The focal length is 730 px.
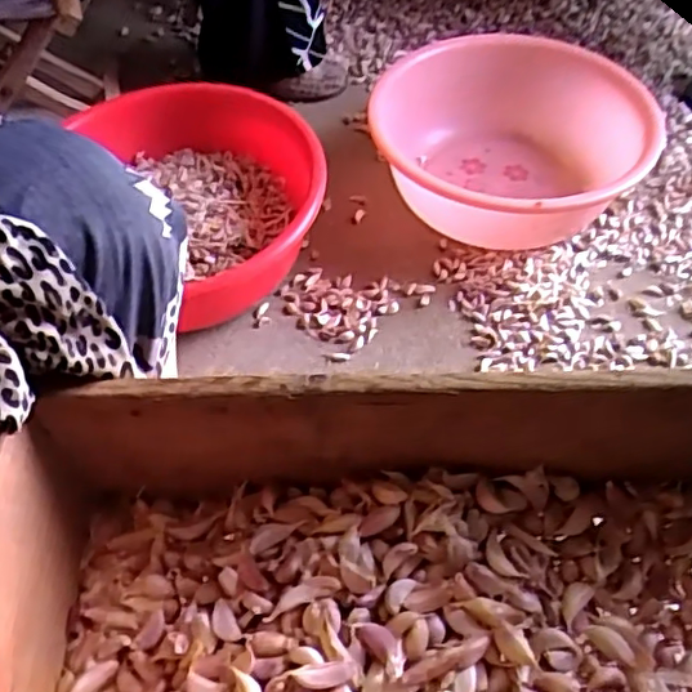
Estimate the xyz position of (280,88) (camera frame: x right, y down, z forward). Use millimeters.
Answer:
(-104, -407, 1145)

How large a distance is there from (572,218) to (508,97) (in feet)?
0.946

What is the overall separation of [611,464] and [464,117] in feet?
2.644

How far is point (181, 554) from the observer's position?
35.7 cm

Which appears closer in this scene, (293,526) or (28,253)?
(28,253)

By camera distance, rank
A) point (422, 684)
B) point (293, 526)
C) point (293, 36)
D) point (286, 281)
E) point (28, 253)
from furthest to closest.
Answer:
point (293, 36), point (286, 281), point (293, 526), point (422, 684), point (28, 253)

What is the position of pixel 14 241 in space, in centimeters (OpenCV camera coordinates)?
(-12.7, -4.0, 27.9)

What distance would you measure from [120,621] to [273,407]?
0.134 metres

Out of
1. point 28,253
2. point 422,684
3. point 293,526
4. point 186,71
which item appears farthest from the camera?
point 186,71

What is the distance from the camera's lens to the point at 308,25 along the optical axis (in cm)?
106.2

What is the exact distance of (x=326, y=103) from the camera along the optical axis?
1.174m

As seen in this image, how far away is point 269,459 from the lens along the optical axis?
34.9cm

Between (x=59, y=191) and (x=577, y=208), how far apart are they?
2.160ft

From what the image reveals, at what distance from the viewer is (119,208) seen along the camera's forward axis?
313mm

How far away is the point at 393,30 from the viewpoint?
1219 millimetres

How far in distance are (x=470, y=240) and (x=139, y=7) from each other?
0.897 meters

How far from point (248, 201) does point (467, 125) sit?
0.353m

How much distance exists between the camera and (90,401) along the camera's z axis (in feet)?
1.027

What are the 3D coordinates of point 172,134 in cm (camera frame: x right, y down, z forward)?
(-24.1, -29.3, 100.6)

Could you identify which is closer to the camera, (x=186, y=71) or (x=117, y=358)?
(x=117, y=358)

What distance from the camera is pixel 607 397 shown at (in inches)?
12.28

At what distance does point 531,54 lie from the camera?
1025 millimetres
